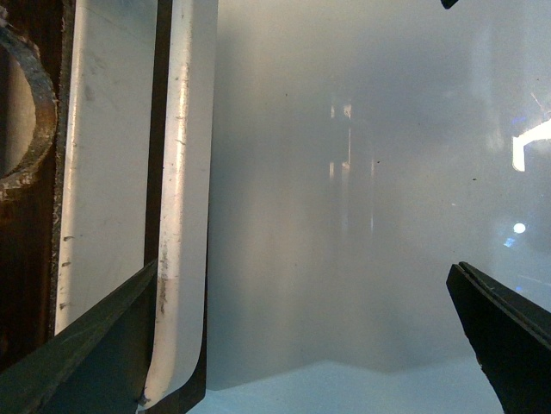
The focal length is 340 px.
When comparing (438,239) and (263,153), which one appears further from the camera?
(263,153)

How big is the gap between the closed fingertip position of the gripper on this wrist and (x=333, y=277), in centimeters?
13.7

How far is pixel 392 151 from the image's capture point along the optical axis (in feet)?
0.761

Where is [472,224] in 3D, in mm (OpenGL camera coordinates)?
(117, -8, -203)

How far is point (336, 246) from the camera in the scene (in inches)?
9.35

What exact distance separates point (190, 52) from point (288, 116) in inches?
6.90

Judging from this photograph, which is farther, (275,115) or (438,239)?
(275,115)

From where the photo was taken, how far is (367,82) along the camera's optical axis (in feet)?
0.803

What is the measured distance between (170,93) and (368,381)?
205 mm

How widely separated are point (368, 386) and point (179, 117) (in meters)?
0.202

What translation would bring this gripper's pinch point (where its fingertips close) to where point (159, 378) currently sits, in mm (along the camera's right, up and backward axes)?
(-38, -21, 15)

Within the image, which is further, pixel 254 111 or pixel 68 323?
pixel 254 111

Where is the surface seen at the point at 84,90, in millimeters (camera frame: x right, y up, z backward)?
(-53, 33, -94)

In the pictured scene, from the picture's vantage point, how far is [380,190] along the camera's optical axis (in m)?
0.233

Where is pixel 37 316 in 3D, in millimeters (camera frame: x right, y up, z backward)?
(-64, -28, -92)

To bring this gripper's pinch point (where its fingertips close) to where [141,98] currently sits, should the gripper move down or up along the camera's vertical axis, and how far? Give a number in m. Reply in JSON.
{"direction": "up", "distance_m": 0.057}

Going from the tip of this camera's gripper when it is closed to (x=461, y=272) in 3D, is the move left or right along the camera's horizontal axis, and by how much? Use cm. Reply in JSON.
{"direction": "right", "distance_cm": 4.5}

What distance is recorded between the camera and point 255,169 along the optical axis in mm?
274

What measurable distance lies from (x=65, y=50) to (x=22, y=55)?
0.039 ft

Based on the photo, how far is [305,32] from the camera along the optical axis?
0.270 metres

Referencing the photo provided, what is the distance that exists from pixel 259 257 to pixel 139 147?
0.167m

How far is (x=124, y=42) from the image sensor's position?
10.3cm

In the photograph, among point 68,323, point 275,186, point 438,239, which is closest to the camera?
point 68,323

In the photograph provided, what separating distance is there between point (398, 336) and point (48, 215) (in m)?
0.197

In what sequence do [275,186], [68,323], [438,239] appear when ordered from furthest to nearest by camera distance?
[275,186] > [438,239] > [68,323]

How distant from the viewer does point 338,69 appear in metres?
0.255

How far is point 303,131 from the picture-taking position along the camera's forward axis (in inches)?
10.27
